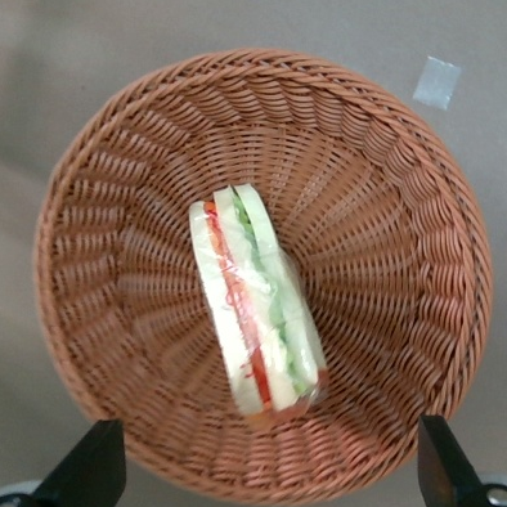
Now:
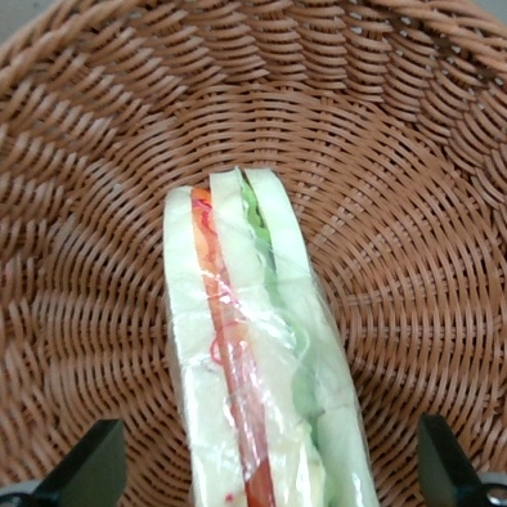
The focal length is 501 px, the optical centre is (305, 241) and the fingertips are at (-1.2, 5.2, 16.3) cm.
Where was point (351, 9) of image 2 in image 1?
[284, 82]
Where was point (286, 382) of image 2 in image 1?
[266, 310]
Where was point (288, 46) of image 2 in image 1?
[250, 103]
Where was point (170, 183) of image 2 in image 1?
[190, 198]
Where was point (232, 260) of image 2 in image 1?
[232, 247]
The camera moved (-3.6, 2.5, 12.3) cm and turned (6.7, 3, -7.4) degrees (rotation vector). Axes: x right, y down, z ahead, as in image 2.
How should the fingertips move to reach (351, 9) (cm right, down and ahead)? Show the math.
Match in image 1: (284, 82)
Lens distortion: small
Corrected for the turn = (284, 82) rotated by (-6.7, -3, 7.4) degrees = (275, 141)
Shift in y = 141 - 9 = 132 px
Pixels from centre = 141 - 241 = -100 px
Depth = (focal length × move down - pixels from centre × move ahead) / shift = (501 × 2.5 - (-100) × 12.3) / 132 = (1252.5 - (-1230)) / 132 = 2482.5 / 132 = 18.8 cm
Right of the camera = (x - centre x) × depth / focal length = (351 - 305) × 18.8 / 501 = 1.7 cm
Down from the camera = (y - centre y) × depth / focal length = (9 - 241) × 18.8 / 501 = -8.7 cm
From the fingertips = (right, down, depth) - fingertips = (1.7, -8.7, 18.8) - (-1.2, 5.2, 16.3) = (2.9, -13.9, 2.5) cm
If I closed now, would that point be between the fingertips? no
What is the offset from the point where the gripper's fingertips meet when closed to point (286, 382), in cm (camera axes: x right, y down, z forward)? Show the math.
Match in image 1: (266, 310)
Lens distortion: small
Corrected for the turn = (266, 310) rotated by (-6.7, -3, 7.4) degrees = (226, 364)
Shift in x = 226 - 286 = -60 px
Pixels from centre = 226 - 305 = -79 px
Depth = (focal length × move right - pixels from centre × move ahead) / shift = (501 × (-3.6) - (-79) × 12.3) / (-60) = (-1803.6 - (-971.7)) / (-60) = -831.9 / (-60) = 13.9 cm
Right of the camera = (x - centre x) × depth / focal length = (286 - 305) × 13.9 / 501 = -0.5 cm
Down from the camera = (y - centre y) × depth / focal length = (382 - 241) × 13.9 / 501 = 3.9 cm
From the fingertips = (right, down, depth) - fingertips = (-0.5, 3.9, 13.9) - (-1.2, 5.2, 16.3) = (0.7, -1.3, -2.4) cm
If I closed now, would that point be between the fingertips? maybe
